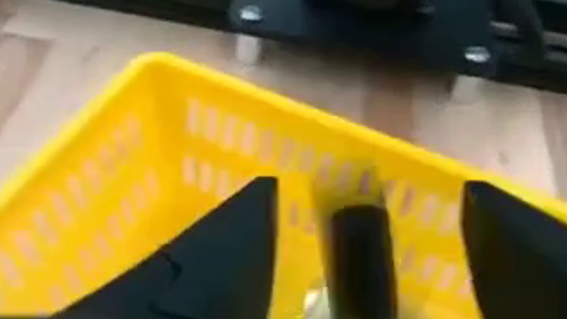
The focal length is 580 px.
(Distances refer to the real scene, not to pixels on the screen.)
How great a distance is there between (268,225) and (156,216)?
128 millimetres

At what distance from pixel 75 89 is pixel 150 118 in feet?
0.270

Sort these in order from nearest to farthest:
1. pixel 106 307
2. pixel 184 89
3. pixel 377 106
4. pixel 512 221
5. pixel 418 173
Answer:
1. pixel 106 307
2. pixel 512 221
3. pixel 418 173
4. pixel 184 89
5. pixel 377 106

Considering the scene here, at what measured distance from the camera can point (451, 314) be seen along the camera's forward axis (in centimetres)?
19.6

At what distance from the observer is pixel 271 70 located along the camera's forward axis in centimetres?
27.9

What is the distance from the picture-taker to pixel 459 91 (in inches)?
10.66

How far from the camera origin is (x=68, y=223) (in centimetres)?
17.3

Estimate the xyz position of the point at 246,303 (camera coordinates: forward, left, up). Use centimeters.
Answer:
(8.2, 0.5, -2.0)

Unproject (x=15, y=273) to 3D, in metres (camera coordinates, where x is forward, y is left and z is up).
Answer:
(0.159, 0.070, -0.030)

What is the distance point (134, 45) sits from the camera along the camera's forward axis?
0.283m

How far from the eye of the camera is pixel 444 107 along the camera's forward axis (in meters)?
0.271

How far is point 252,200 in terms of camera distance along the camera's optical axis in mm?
94

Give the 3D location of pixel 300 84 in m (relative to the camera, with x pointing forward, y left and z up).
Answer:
(0.274, -0.008, 0.036)

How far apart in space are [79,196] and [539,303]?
13.6 cm

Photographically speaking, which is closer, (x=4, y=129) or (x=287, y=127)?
(x=287, y=127)

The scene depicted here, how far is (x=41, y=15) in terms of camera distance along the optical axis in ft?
0.962

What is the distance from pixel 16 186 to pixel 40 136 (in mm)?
96

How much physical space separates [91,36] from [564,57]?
0.235 metres

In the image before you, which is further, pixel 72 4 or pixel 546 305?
pixel 72 4

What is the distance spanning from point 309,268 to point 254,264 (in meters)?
0.126

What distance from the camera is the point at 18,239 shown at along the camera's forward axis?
0.157 metres

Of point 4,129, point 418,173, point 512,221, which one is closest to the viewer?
point 512,221

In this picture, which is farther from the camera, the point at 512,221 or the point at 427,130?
the point at 427,130
